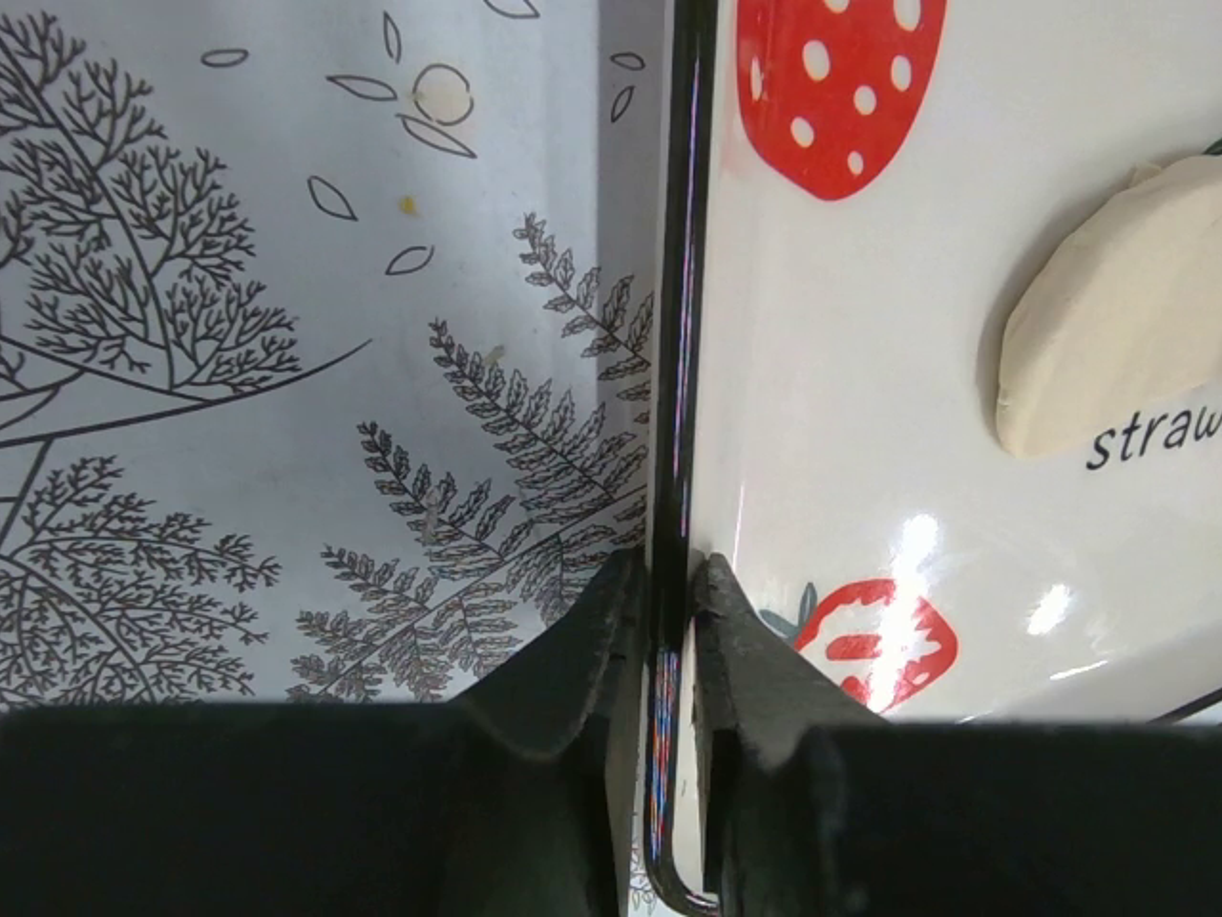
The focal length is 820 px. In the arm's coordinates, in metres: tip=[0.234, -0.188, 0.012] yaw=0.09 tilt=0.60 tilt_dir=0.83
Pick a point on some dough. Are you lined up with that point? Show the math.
Dough: at (1203, 272)
Going straight down, the gripper lands at: (664, 570)
Error right in the picture ≈ 0.126 m
Error up in the picture ≈ 0.043 m
Picture right, in the arm's axes = (cos(yaw), sin(yaw)) = (cos(0.09), sin(0.09)) = (0.996, 0.090)
Picture up, in the arm's axes = (-sin(yaw), cos(yaw)) = (-0.090, 0.996)
Move = error right × picture right + error up × picture up = 0.126 × (0.996, 0.090) + 0.043 × (-0.090, 0.996) = (0.122, 0.054) m
Goal = tip + move = (0.234, -0.188) + (0.122, 0.054) = (0.356, -0.134) m
Distance to move = √(0.122² + 0.054²) = 0.133 m
Lined up (within 0.02 m)? 0.133 ≥ 0.02, so no
